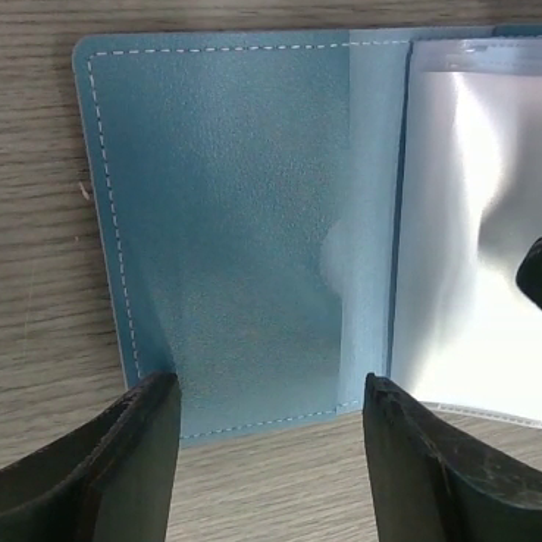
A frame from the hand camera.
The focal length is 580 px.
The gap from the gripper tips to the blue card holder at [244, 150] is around 6.0 cm.
